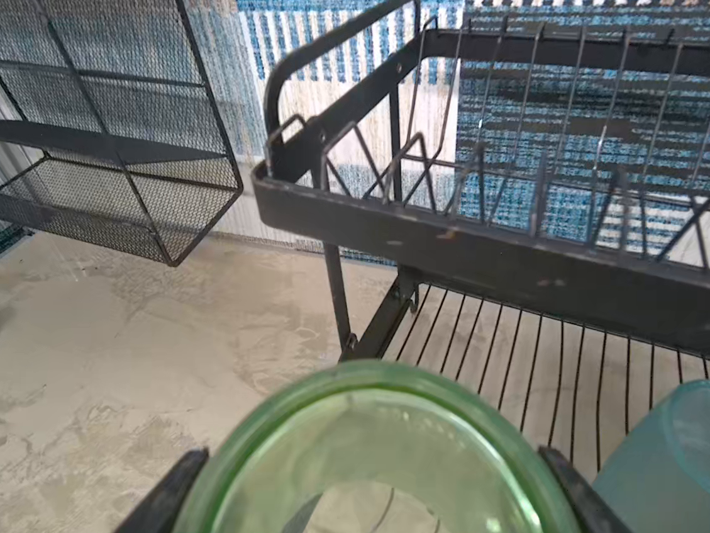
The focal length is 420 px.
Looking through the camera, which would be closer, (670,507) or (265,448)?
(265,448)

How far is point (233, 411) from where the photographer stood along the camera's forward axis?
381mm

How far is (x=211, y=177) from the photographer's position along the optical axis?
0.482 m

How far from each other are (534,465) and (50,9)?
61.9cm

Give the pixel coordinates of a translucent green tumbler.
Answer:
[373, 494]

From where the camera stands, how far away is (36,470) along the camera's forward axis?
36.1 centimetres

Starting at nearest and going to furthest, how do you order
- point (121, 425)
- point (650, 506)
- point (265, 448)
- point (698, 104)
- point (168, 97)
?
1. point (265, 448)
2. point (650, 506)
3. point (698, 104)
4. point (121, 425)
5. point (168, 97)

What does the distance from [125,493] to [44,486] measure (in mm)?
70

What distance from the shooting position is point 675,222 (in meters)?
0.379

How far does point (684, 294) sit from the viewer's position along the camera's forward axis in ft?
0.323

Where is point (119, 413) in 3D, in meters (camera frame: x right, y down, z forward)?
(-0.209, 0.120, 0.392)

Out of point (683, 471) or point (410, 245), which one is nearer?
point (410, 245)

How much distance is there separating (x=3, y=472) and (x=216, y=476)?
40.4 cm

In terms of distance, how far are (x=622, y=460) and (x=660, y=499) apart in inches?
1.16

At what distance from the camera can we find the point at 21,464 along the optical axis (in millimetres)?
366

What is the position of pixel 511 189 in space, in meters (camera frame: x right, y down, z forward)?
(0.158, -0.073, 0.418)

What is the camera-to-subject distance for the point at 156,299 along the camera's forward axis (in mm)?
496

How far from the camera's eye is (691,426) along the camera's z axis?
187 mm
